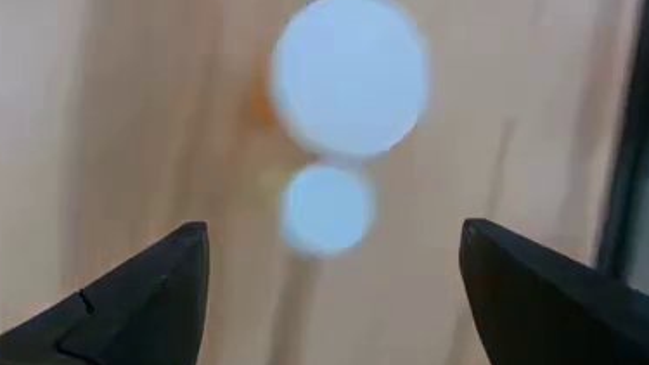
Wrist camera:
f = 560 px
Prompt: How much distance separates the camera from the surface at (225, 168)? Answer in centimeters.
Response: The range from the camera to the surface at (225, 168) is 20.8 cm.

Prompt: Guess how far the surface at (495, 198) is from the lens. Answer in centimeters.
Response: In camera coordinates, the surface at (495, 198) has a depth of 24.4 cm.

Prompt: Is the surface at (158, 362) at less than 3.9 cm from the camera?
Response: No.

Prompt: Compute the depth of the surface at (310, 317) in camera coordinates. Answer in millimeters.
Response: In this image, the depth of the surface at (310, 317) is roughly 225 mm.

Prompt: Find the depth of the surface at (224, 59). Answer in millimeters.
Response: Seen from the camera, the surface at (224, 59) lies at a depth of 203 mm.

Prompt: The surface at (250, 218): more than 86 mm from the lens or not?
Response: Yes.

